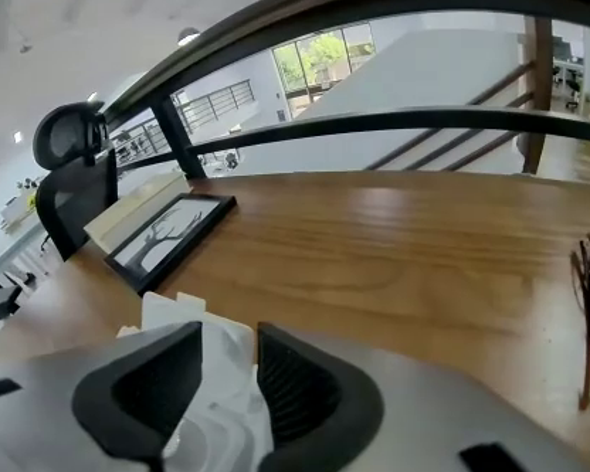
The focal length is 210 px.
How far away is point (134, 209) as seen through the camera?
12.20 inches

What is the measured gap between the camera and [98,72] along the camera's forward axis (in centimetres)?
254.3

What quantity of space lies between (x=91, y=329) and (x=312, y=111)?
78.34 inches

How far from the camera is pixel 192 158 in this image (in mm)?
530

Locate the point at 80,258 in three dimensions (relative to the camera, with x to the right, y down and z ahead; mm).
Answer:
(-437, 61, 305)

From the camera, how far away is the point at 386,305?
0.542 feet

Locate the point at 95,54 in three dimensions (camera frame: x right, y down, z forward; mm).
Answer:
(-3843, -3784, 2232)

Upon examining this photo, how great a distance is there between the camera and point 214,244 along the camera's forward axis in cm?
26.0

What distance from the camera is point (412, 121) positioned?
31.5cm

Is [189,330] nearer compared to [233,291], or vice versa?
[189,330]

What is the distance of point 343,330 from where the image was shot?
6.18 inches

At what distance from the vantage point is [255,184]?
0.363m

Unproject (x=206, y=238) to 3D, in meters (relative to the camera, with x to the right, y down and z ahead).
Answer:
(-0.119, 0.005, 0.273)

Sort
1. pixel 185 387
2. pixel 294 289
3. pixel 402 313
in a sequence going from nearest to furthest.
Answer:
pixel 185 387
pixel 402 313
pixel 294 289

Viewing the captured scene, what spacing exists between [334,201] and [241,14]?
341mm

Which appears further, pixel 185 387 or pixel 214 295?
pixel 214 295

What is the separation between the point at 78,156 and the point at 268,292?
24.42 inches

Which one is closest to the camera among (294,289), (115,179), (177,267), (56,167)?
(294,289)

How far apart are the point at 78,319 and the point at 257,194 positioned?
0.327 m

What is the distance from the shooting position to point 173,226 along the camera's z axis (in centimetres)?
29.6

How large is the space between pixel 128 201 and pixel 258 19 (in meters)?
0.426

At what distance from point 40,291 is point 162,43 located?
6072mm

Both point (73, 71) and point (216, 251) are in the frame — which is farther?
point (73, 71)
